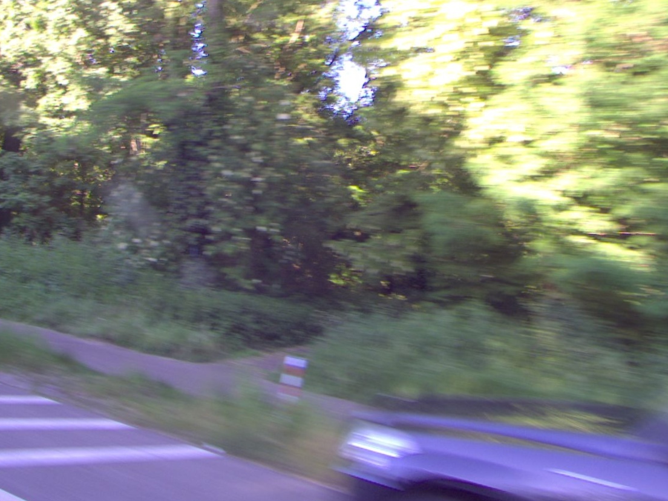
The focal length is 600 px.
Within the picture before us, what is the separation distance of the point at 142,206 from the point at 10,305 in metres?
3.75

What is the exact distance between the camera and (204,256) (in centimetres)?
1393

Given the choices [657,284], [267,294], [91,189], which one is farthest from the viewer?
[91,189]

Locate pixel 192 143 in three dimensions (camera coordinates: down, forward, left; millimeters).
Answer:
(-2315, 13250, 3184)

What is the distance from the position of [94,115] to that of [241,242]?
402 cm

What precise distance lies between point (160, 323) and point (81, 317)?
1.64m

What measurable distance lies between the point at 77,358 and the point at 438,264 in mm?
7250

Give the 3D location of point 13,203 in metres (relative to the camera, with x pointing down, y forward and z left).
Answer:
(-1.47, 18.01, 10.16)

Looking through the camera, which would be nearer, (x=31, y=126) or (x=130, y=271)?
(x=130, y=271)

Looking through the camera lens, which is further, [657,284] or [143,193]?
[143,193]

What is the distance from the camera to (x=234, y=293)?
1394 centimetres

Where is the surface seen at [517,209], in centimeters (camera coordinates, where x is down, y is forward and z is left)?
(-55, 897, -260)

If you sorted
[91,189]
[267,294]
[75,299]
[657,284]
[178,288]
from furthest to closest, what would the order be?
[91,189]
[267,294]
[178,288]
[75,299]
[657,284]

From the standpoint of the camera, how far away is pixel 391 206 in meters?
14.4

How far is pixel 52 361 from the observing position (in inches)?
316

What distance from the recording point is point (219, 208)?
12912 mm

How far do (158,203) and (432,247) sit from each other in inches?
276

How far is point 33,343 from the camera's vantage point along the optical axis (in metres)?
8.08

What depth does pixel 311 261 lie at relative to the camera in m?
18.1

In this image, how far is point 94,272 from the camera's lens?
1264 centimetres

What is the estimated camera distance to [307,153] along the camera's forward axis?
14741 mm

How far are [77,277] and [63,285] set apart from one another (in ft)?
1.65

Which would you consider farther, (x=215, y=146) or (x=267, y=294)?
(x=267, y=294)
